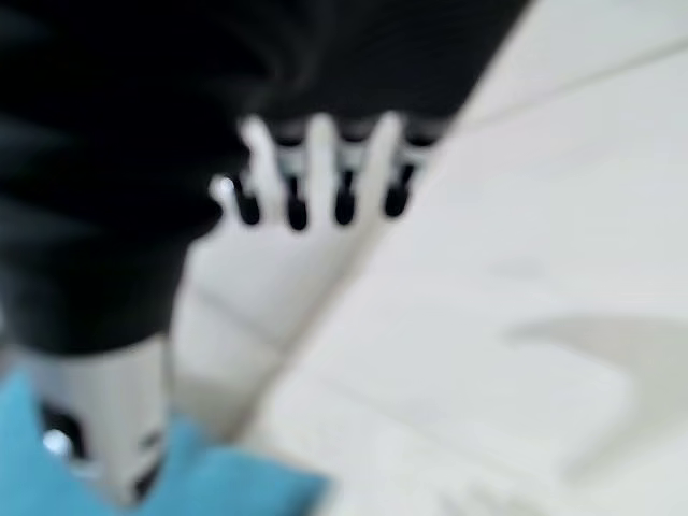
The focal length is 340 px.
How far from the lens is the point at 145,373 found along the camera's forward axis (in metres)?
0.075

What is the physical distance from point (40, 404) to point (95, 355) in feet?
0.074

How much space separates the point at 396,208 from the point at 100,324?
0.411 feet

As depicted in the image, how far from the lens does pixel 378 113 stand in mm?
83

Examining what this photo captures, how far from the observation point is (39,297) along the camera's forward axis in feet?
0.184

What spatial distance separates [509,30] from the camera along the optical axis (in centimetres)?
6.9

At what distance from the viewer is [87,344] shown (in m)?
0.063

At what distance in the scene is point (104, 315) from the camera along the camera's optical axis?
0.061 meters

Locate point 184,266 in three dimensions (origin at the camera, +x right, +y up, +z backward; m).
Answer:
(-0.028, 0.002, -0.066)

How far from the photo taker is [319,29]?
0.180ft

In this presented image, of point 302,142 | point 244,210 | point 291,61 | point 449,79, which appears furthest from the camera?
point 244,210

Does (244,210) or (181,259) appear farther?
(244,210)

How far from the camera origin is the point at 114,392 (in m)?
0.072

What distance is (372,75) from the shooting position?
7.2 centimetres

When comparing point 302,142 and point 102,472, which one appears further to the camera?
point 302,142

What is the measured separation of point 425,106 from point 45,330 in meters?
0.093

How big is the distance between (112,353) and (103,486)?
0.045 m

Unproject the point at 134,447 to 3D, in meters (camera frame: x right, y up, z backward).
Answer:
(-0.047, -0.043, -0.084)

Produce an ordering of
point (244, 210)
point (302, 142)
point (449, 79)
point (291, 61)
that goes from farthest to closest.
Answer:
point (244, 210) → point (302, 142) → point (449, 79) → point (291, 61)

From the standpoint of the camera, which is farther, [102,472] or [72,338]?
[102,472]

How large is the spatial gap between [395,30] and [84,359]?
0.085 meters

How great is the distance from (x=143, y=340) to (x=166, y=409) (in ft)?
0.098

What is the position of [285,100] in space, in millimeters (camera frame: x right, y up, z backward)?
(-9, 37, -71)
